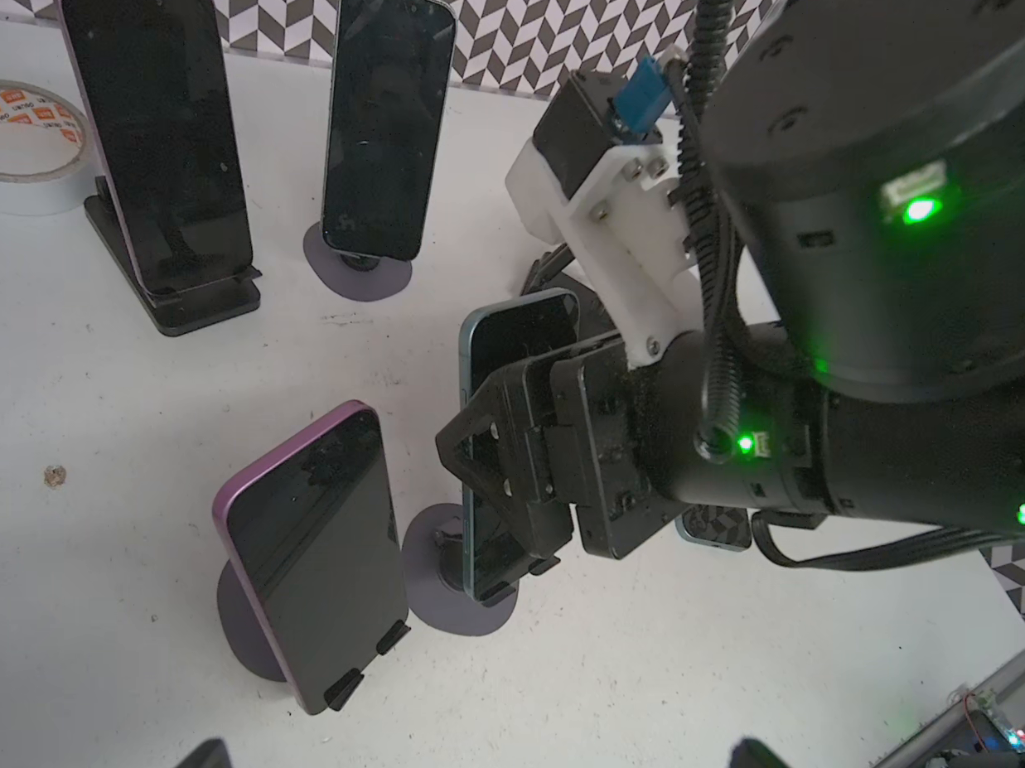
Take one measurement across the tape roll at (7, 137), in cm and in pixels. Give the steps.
Physical span: about 9.1 cm
Edges: (5, 80), (5, 212)
Span in the image = 212 - 80 = 132 px
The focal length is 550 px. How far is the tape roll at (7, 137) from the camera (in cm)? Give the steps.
Distance from the camera = focal length * physical span / span in the image = 550 * 9.1 / 132 = 37.9 cm
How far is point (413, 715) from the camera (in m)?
0.319
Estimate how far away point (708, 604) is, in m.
0.427
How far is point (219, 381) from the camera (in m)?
0.366
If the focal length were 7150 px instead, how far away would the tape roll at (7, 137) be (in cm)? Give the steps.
Distance from the camera = focal length * physical span / span in the image = 7150 * 9.1 / 132 = 492.9 cm
